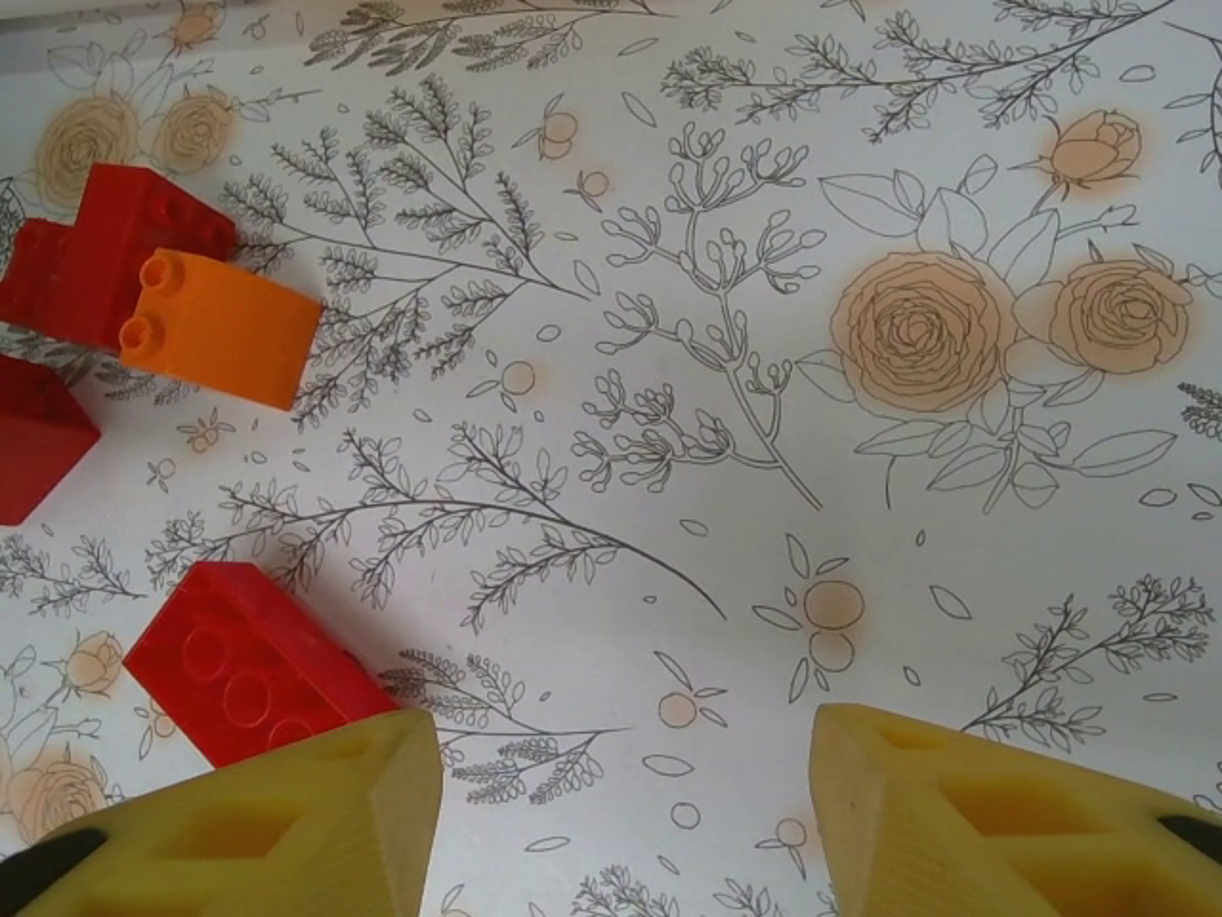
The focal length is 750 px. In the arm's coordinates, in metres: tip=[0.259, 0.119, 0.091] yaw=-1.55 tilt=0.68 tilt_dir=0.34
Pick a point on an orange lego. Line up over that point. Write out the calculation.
Orange lego: at (214, 325)
Going straight down, the gripper lands at: (707, 681)
Gap right in the image ≈ -0.117 m
Gap up in the image ≈ 0.087 m
Image right, in the arm's axes = (cos(yaw), sin(yaw)) = (cos(-1.55), sin(-1.55)) = (0.021, -1.000)
Image up, in the arm's axes = (-sin(yaw), cos(yaw)) = (1.000, 0.021)
Move = gap right · image right + gap up · image up = -0.117 · (0.021, -1.000) + 0.087 · (1.000, 0.021) = (0.085, 0.119) m
New position = tip + move = (0.259, 0.119) + (0.085, 0.119) = (0.344, 0.238) m
Length of the move = √(0.085² + 0.119²) = 0.146 m
Lined up to begin with (within 0.02 m)? 0.146 ≥ 0.02, so no
